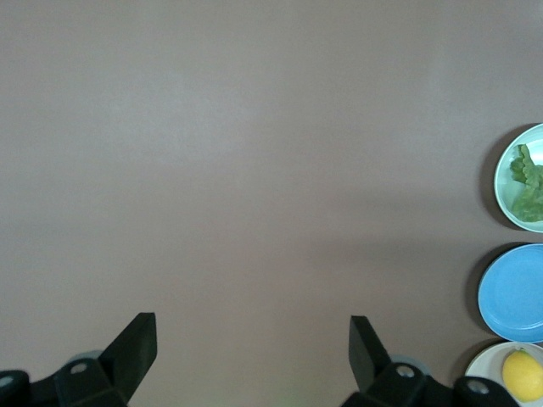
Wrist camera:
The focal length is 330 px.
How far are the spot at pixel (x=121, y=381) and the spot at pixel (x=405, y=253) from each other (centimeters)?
Approximately 59.5 cm.

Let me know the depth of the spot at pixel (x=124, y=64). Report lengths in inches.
23.1 in.

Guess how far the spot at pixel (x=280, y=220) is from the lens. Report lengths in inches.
24.6 in, roughly.

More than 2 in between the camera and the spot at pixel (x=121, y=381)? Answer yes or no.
Yes

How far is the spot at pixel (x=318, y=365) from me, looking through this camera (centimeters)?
It's roughly 66.8 cm from the lens.

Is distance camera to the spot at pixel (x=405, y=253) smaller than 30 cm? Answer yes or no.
No

